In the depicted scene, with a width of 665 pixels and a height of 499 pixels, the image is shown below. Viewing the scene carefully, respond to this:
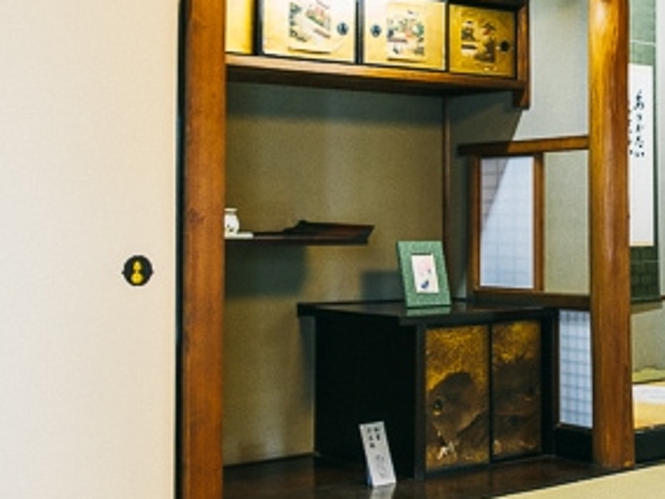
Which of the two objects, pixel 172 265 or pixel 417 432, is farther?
pixel 417 432

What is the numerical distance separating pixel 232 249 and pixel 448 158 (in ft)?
3.98

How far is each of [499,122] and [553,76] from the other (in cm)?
33

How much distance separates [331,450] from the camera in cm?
524

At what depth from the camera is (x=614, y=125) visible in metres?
4.74

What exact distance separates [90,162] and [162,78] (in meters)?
0.33

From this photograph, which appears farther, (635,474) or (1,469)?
(635,474)

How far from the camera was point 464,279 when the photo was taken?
5.77 m

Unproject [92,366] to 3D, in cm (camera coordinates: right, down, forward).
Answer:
(-66, 32, 365)

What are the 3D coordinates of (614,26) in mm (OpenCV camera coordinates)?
(1126, -892, 4735)

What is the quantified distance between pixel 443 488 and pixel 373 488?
0.26 m

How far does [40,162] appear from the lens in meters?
3.55

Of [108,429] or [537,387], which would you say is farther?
[537,387]

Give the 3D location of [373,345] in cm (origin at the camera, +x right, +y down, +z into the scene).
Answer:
(17, 38, 495)

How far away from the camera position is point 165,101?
147 inches

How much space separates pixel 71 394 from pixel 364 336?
1637 mm

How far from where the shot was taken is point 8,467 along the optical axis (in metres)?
3.53

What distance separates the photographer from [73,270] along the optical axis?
11.8ft

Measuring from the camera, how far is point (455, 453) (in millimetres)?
4823

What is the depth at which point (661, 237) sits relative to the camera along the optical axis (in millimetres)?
6547

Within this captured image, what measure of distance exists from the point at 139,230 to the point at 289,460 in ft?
6.04
